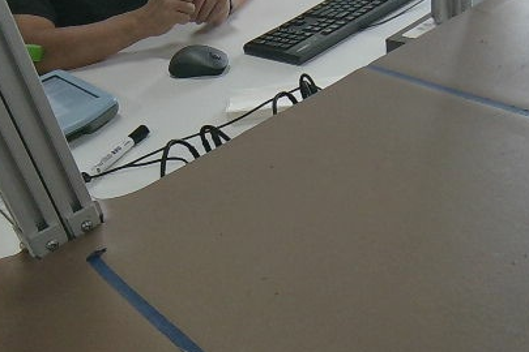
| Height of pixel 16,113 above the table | 12.7cm. |
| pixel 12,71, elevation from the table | 15.7cm. |
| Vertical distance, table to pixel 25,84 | 14.5cm. |
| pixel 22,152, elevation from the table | 9.8cm. |
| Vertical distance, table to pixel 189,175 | 0.0cm. |
